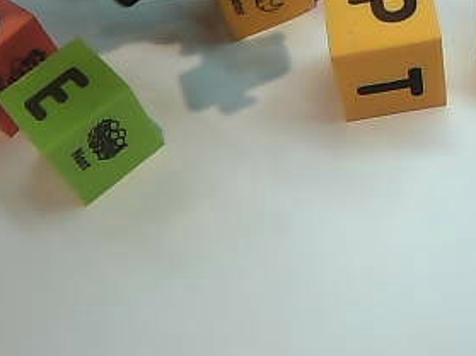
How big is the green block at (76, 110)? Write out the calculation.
True size ~ 6.9 cm
Endpoints: (39, 64), (127, 173)
Size in the image = sqrt((127 - 39)**2 + (173 - 64)**2) = 140 px
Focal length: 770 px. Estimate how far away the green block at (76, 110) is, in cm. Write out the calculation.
Distance = focal length * true size / size in the image = 770 * 6.9 / 140 = 38.0 cm
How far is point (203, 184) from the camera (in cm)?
38.3
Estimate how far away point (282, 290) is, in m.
0.341
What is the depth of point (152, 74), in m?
0.433
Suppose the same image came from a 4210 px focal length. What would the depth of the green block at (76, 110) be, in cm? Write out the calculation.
Distance = focal length * true size / size in the image = 4210 * 6.9 / 140 = 207.5 cm
